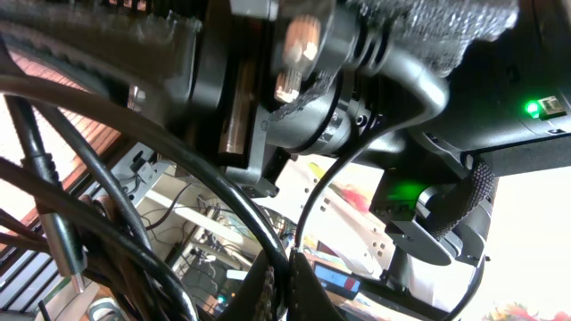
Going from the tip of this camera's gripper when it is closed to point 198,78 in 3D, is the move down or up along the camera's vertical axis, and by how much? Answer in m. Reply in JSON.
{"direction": "up", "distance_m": 0.058}

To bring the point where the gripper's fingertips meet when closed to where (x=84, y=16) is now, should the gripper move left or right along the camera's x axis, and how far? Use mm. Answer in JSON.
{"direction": "left", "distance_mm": 57}

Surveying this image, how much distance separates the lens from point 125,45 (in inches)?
3.30

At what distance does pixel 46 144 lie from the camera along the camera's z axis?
10.17 inches

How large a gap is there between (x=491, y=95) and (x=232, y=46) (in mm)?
89

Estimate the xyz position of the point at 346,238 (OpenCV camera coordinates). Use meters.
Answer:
(0.072, 0.093, 0.346)

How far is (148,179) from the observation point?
1.154 ft

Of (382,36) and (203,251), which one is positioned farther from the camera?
(203,251)

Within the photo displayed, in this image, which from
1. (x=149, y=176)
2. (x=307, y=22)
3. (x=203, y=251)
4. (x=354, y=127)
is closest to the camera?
(x=307, y=22)

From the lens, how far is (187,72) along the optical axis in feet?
0.277

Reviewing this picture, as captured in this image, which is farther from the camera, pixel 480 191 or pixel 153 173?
pixel 153 173

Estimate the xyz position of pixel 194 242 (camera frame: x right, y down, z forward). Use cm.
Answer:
(-81.1, 72.1, 256.7)

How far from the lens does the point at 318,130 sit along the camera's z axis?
12.8 centimetres

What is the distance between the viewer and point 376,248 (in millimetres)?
365

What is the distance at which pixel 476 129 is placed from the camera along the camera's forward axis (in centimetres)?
11.2

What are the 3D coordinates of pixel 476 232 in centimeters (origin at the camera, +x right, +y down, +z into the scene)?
(11.4, 4.3, 17.1)

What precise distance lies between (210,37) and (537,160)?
137 mm

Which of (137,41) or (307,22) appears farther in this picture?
(137,41)

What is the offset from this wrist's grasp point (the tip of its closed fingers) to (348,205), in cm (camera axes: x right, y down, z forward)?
(7.6, 2.1, 25.8)

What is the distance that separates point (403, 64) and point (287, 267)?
0.065m

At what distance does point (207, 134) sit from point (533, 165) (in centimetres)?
13.4

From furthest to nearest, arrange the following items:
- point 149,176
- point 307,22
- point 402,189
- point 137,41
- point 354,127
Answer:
point 149,176 → point 402,189 → point 354,127 → point 137,41 → point 307,22

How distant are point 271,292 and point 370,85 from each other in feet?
0.306

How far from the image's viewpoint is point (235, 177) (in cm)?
9.5

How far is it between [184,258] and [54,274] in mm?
2387

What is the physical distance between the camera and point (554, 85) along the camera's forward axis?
0.283 ft

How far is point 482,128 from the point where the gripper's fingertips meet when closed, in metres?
0.090
